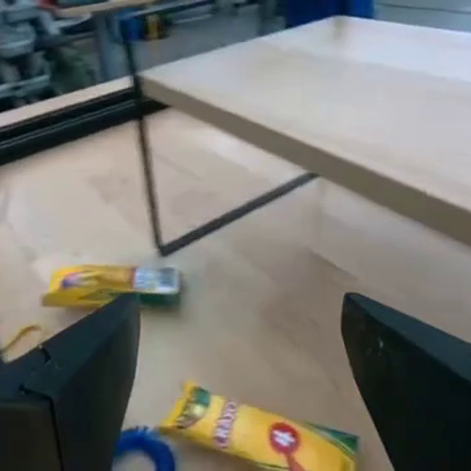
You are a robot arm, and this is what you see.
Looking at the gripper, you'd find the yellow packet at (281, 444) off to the right in this shot.
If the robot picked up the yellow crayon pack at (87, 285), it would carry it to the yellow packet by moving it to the right in the frame.
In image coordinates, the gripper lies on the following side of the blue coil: right.
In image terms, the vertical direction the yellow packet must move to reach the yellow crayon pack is up.
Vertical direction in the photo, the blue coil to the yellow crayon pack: up.
